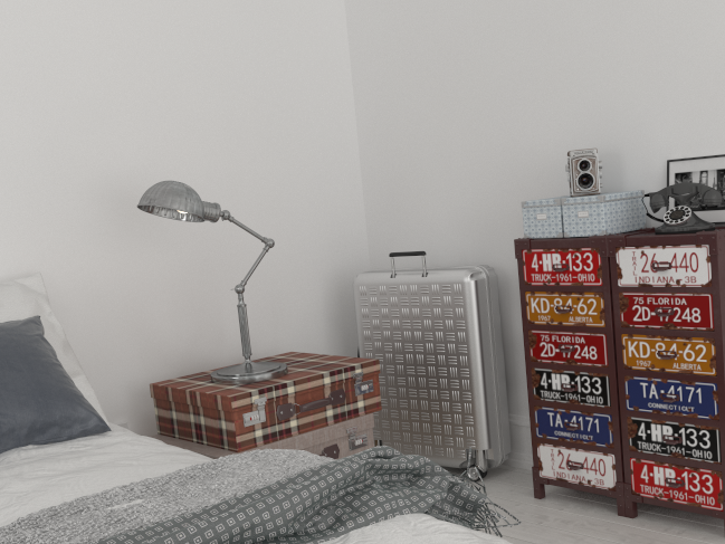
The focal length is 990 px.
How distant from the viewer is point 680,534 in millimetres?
3075

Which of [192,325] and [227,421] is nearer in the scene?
[227,421]

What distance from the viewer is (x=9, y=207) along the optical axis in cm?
336

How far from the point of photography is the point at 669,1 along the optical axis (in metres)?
3.25

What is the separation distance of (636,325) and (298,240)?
1.57 metres

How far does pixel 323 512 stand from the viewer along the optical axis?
1.83 metres

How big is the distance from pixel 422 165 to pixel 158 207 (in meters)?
1.26

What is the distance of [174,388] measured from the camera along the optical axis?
3357 millimetres

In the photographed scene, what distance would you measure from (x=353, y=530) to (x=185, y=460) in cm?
81

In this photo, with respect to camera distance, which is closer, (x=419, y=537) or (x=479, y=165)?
(x=419, y=537)

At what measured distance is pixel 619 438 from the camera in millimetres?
3258

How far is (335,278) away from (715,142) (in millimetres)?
1741

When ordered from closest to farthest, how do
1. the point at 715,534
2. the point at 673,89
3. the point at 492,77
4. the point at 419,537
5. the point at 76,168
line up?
the point at 419,537 < the point at 715,534 < the point at 673,89 < the point at 76,168 < the point at 492,77

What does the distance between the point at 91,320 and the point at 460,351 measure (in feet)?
4.52

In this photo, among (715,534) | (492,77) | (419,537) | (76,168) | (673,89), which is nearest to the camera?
(419,537)

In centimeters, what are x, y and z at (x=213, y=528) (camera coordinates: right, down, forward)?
(-25, 44, 167)

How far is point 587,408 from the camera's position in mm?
3338

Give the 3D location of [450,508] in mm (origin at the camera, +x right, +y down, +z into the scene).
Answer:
(179, 480, 1992)

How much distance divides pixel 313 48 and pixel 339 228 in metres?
0.77

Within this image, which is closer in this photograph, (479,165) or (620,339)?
(620,339)

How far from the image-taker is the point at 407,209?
4.25 meters

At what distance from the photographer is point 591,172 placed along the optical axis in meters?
3.35

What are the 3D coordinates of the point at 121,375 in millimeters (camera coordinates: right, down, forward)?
(-894, 385, 3636)
